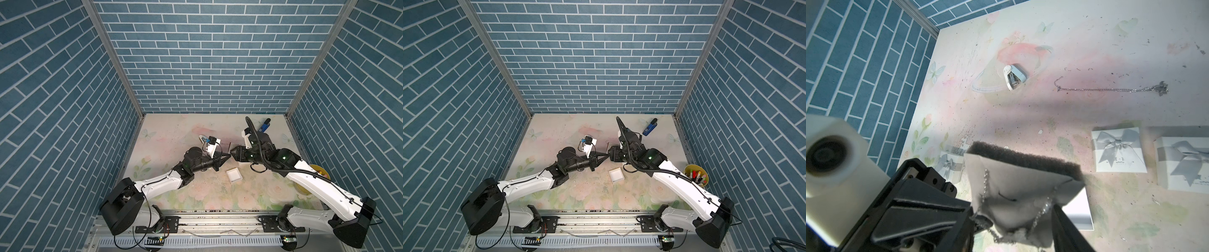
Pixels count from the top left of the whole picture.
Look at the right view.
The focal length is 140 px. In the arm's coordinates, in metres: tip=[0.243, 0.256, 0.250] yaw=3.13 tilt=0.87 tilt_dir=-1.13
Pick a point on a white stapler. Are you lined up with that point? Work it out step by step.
White stapler: at (1014, 76)
Spot straight below the gripper: (1062, 188)
Offset right in the image ~ -0.099 m
Offset up in the image ~ 0.273 m
Image right, in the arm's axes = (cos(yaw), sin(yaw)) = (cos(3.13), sin(3.13)) = (-1.000, 0.012)
Image up, in the arm's axes = (-sin(yaw), cos(yaw)) = (-0.012, -1.000)
Move = offset right * image right + offset up * image up = -0.099 * (-1.000, 0.012) + 0.273 * (-0.012, -1.000) = (0.096, -0.274) m
New position = tip + move = (0.243, 0.256) + (0.096, -0.274) = (0.339, -0.018) m
Length of the move = sqrt(0.096**2 + (-0.274)**2) = 0.290 m
Lined up (within 0.02 m)? 0.290 >= 0.02, so no
